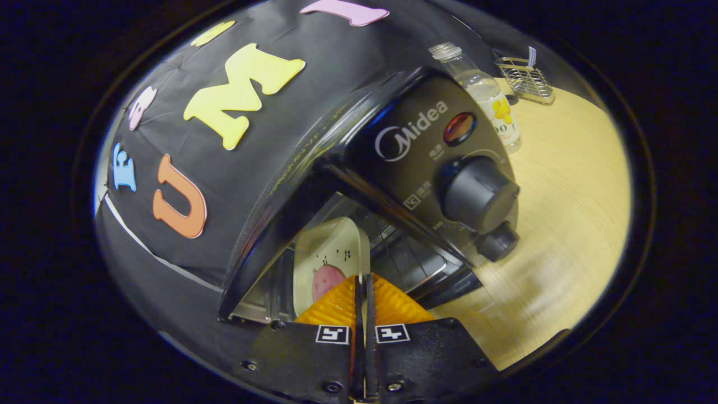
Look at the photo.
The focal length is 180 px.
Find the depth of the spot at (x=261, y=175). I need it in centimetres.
43.9 centimetres
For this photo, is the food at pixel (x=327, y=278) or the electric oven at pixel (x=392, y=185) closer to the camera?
the electric oven
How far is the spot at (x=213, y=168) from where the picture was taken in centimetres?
38.1 centimetres
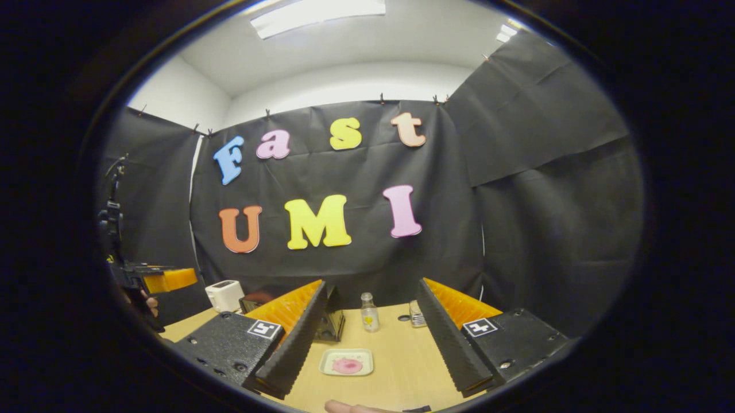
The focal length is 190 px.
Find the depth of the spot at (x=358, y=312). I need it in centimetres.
70.9 centimetres
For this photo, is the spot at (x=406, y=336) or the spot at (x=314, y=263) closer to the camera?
the spot at (x=406, y=336)
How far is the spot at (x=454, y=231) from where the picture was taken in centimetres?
92.3 centimetres
